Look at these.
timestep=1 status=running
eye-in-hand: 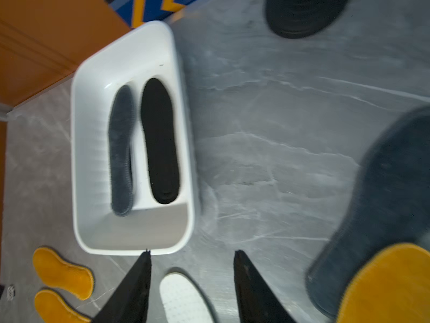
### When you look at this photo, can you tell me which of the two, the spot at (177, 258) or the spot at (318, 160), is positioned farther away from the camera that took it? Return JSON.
{"result": "spot at (177, 258)"}

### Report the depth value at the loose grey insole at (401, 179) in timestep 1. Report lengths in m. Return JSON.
{"result_m": 0.247}

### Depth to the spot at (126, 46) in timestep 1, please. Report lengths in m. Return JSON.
{"result_m": 0.322}

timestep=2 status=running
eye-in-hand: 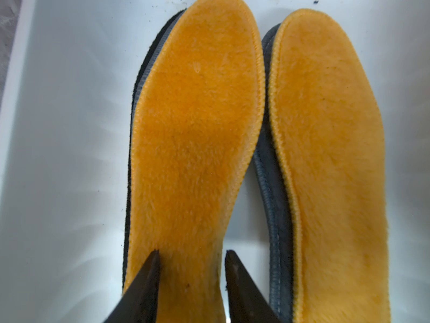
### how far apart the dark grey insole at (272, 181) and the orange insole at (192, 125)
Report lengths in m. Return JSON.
{"result_m": 0.061}

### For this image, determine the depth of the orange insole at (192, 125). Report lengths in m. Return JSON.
{"result_m": 0.100}

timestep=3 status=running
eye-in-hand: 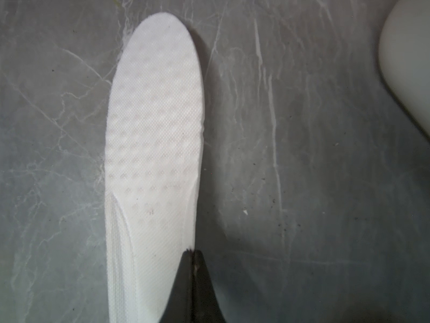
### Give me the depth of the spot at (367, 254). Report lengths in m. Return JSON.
{"result_m": 0.122}

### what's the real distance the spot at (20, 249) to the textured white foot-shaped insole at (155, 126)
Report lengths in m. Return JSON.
{"result_m": 0.127}

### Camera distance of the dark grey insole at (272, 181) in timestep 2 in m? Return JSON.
{"result_m": 0.121}

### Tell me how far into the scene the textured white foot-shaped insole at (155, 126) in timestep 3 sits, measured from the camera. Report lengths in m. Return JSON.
{"result_m": 0.114}

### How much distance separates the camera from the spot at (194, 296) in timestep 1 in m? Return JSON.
{"result_m": 0.300}

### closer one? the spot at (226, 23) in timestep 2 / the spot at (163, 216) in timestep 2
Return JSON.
{"result": "spot at (163, 216) in timestep 2"}

